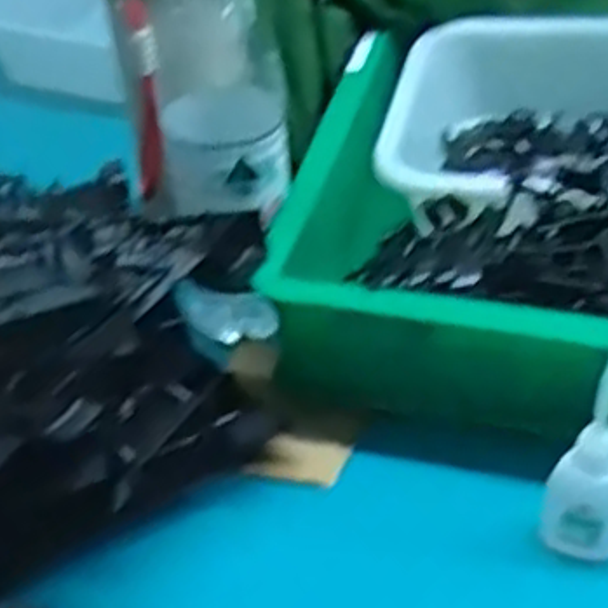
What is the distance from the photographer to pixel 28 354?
1.346 ft

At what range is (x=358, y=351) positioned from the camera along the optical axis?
507 mm

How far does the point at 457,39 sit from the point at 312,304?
0.885 feet

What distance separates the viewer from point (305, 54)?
64.4cm

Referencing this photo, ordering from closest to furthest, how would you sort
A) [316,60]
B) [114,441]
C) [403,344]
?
[114,441]
[403,344]
[316,60]

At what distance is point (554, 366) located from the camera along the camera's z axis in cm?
47.2

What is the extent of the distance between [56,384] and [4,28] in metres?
0.534

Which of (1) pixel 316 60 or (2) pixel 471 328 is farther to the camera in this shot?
(1) pixel 316 60

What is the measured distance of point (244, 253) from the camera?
50.8 cm

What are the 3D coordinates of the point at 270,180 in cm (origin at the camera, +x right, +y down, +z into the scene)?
(-1.7, -6.2, 53.0)

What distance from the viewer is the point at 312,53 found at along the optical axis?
648mm

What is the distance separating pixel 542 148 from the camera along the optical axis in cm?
66.8

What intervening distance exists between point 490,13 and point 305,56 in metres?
0.141

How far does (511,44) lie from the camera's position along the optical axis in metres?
0.685

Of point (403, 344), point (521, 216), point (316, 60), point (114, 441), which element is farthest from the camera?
point (316, 60)

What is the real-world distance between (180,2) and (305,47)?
0.154 m

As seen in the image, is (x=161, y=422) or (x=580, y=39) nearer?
(x=161, y=422)

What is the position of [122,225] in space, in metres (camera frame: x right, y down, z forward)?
(-0.107, -0.046, 0.612)

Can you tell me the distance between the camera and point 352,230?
62.1 cm

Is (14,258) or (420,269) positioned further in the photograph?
(420,269)

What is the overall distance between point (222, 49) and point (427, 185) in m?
0.140

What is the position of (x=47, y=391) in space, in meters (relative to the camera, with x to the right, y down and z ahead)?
(-0.102, 0.035, 0.411)

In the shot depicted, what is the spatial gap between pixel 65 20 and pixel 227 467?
601 mm
